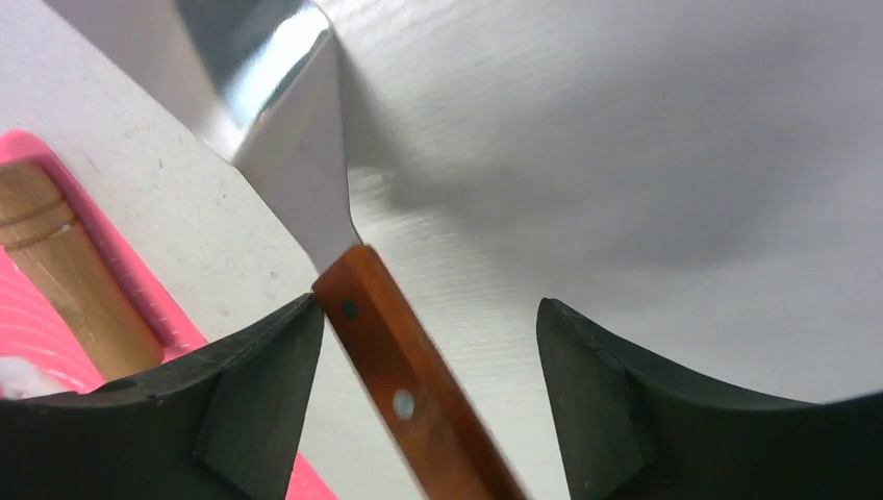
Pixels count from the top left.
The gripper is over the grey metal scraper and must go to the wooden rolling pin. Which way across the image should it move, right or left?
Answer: left
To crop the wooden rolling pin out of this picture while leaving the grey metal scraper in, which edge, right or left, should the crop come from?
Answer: left
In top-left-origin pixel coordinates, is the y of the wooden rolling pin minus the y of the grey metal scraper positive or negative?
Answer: positive
